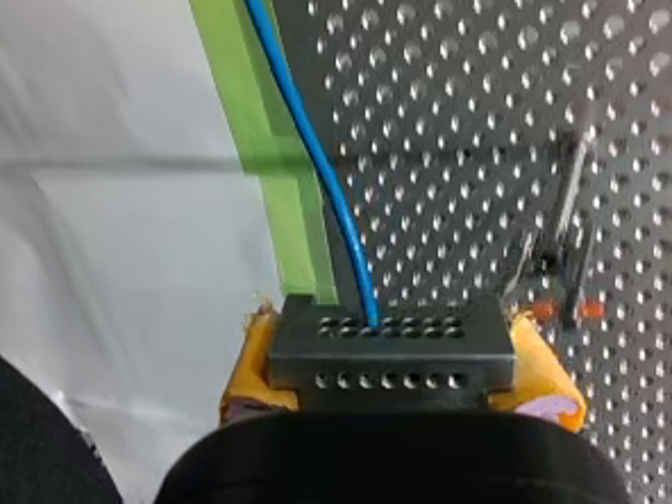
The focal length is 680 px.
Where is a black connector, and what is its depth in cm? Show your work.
Position in the image: (391, 337)
Edge pixels: (271, 353), (514, 353)
Apparent size = 514 - 271 = 243 px
True size ≈ 4.0 cm
Depth = focal length × true size / apparent size = 680 × 4.0 / 243 = 11.2 cm
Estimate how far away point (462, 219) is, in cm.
39.5
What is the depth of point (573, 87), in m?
0.340
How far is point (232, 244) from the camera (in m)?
0.465
